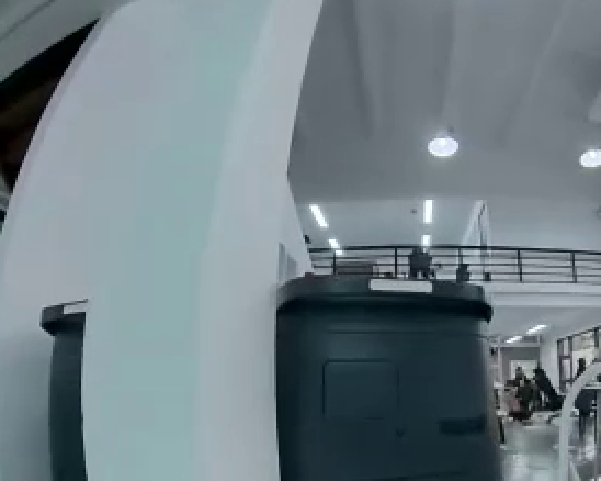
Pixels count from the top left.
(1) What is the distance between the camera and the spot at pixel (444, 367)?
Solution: Its depth is about 62.9 cm.
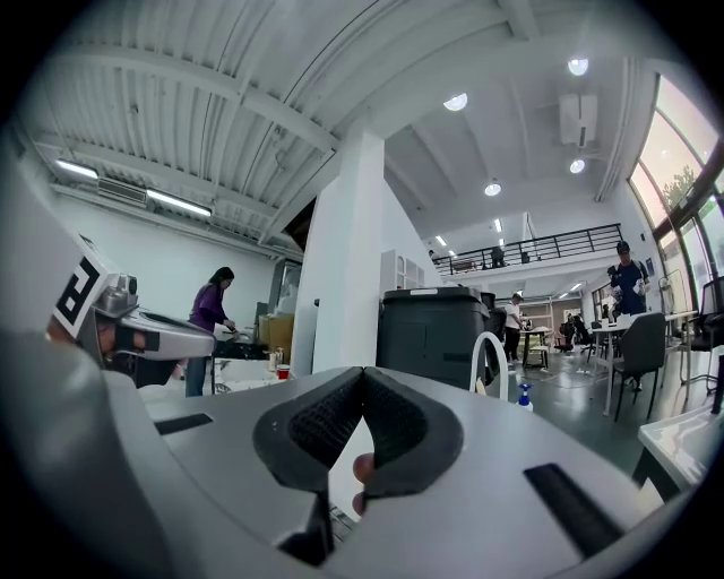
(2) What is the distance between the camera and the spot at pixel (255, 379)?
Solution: Its depth is about 97.2 cm.
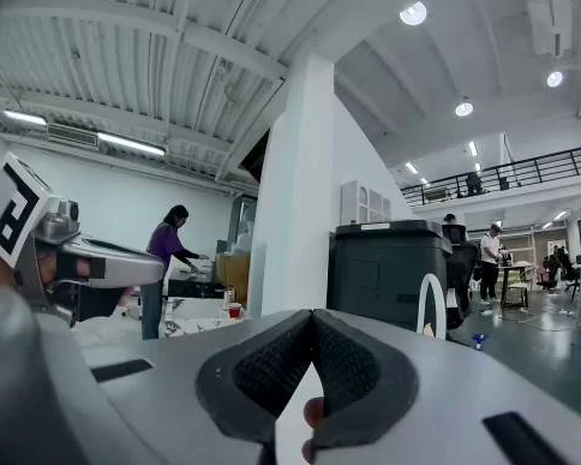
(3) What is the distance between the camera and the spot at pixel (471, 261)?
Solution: Its depth is about 103.2 cm.
